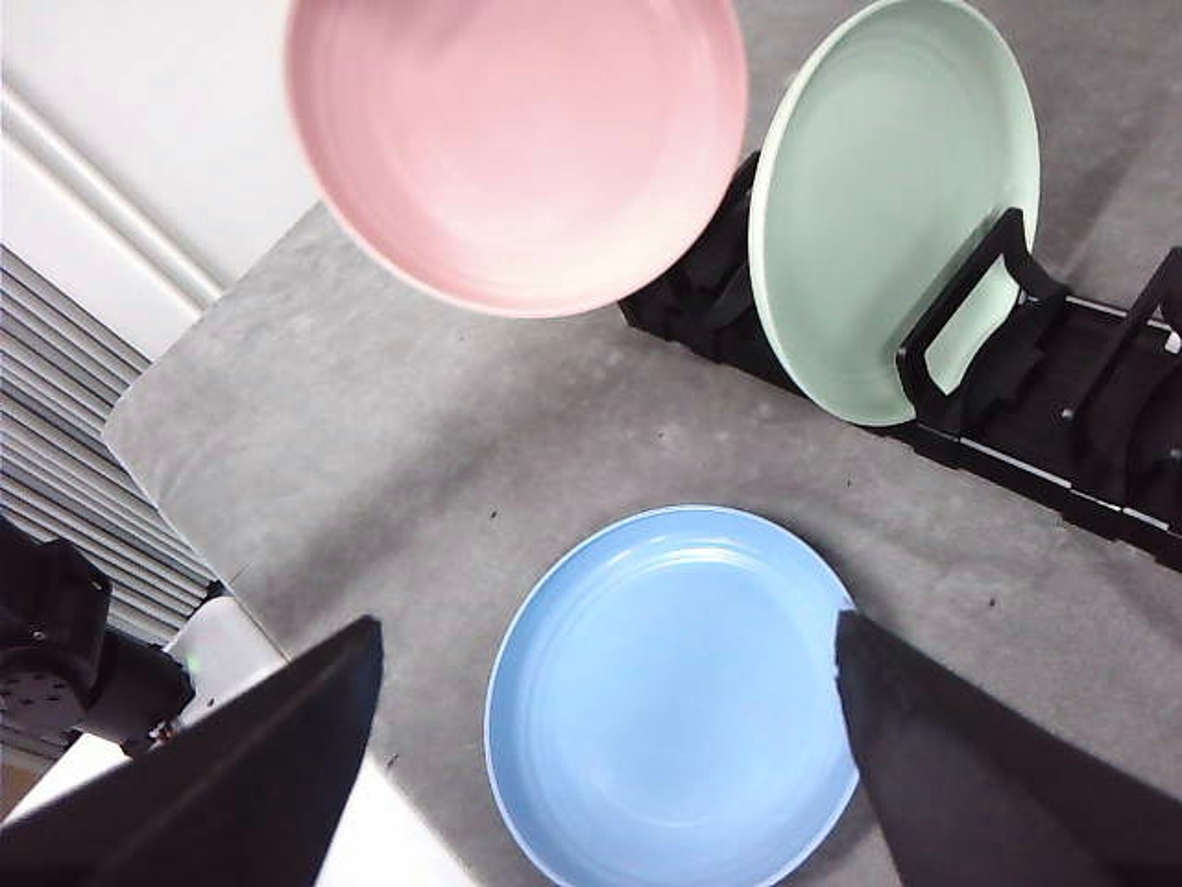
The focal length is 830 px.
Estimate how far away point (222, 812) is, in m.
0.082
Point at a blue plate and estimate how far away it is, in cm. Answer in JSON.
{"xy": [667, 747], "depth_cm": 41.1}
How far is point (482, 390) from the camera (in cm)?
62.5
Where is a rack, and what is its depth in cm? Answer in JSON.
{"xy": [1044, 424], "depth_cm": 42.4}
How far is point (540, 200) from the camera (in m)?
0.398
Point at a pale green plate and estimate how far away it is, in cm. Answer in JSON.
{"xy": [900, 146], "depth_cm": 41.3}
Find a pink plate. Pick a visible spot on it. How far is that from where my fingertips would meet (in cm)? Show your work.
Where the fingertips would meet: at (612, 640), depth ≈ 12.3 cm
Pink plate: at (527, 156), depth ≈ 39.3 cm
Ahead = object depth − fingertip depth = 39.3 − 12.3 = 27.0 cm
Right of the fingertips ≈ -3.8 cm
Down from the fingertips ≈ -16.4 cm
Straight-line distance = √(ahead² + right² + down²) = √(27.0² + (-3.8)² + (-16.4)²) = 31.8 cm
